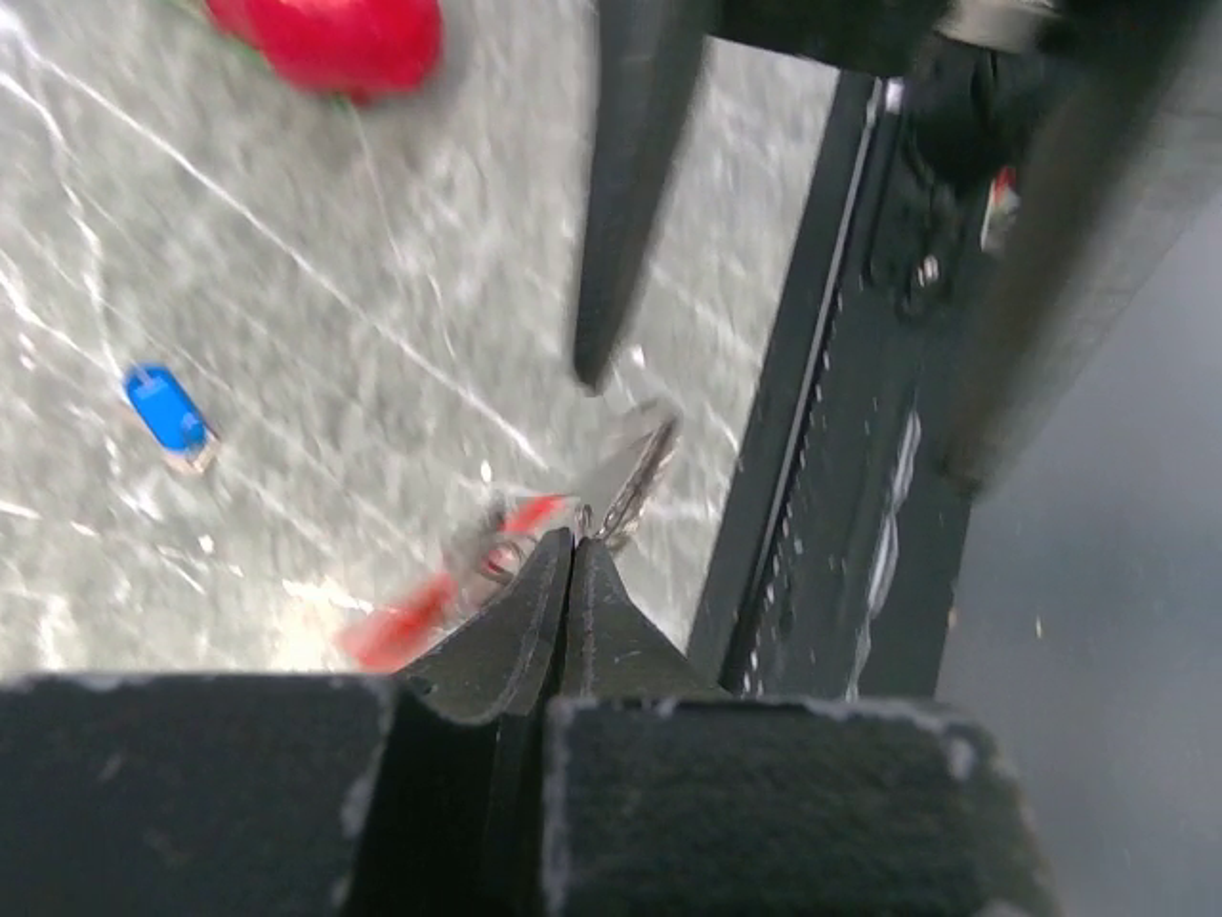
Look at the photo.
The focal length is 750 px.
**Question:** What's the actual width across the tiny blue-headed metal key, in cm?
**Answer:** 2.4 cm

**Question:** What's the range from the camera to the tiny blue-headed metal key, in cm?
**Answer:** 36.7 cm

